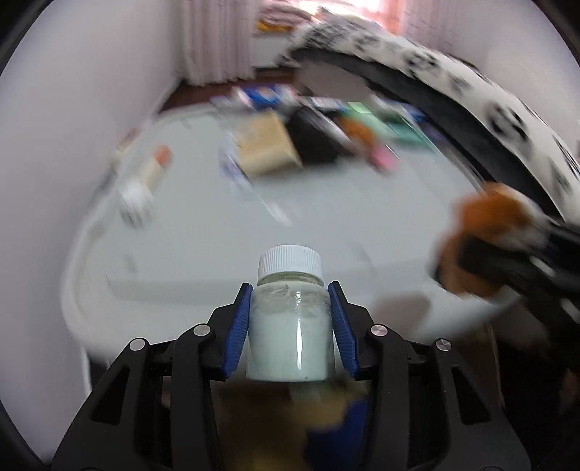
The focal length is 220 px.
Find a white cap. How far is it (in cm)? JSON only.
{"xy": [281, 259], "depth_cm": 11.0}
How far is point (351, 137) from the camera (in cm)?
27.2
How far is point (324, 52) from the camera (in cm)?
67.6
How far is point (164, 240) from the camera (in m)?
0.199
